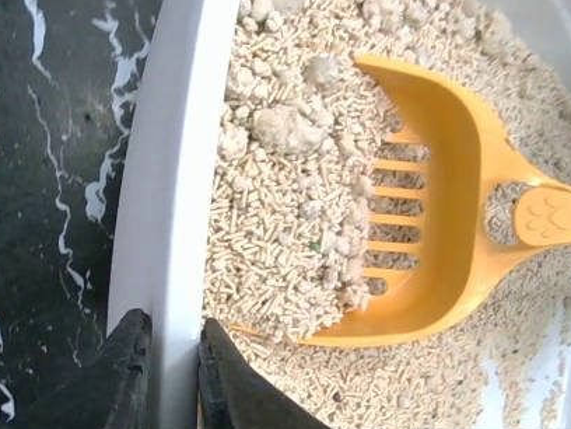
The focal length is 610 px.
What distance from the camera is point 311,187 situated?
23.1cm

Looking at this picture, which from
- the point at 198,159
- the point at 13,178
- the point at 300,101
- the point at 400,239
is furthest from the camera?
the point at 13,178

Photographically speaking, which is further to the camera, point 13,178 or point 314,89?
point 13,178

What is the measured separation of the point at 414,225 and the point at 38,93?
0.20 m

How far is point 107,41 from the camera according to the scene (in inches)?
12.62

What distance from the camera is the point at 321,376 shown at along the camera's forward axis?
0.815 ft

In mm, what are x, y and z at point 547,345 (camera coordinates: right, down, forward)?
(141, 72, 353)

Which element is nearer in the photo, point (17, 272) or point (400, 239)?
point (400, 239)

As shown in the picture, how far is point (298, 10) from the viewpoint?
0.23m

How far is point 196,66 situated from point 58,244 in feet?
0.72

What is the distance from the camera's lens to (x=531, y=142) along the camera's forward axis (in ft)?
1.14

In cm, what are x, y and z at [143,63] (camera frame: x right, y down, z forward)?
(-7.8, -8.2, 32.7)

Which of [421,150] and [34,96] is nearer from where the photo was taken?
[421,150]

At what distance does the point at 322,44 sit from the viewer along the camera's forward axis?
24.1cm

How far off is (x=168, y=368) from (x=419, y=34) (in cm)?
21.5

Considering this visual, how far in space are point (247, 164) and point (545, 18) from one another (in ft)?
0.65

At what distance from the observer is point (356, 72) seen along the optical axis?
25.0 cm

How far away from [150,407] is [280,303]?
0.362 feet

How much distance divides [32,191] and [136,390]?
0.812 feet

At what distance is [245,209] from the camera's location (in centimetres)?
21.3

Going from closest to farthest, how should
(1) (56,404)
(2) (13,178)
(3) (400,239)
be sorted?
(1) (56,404) < (3) (400,239) < (2) (13,178)

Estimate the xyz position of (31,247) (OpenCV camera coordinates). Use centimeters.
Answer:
(-13.7, 1.7, 30.9)

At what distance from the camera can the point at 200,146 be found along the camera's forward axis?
12.8 centimetres
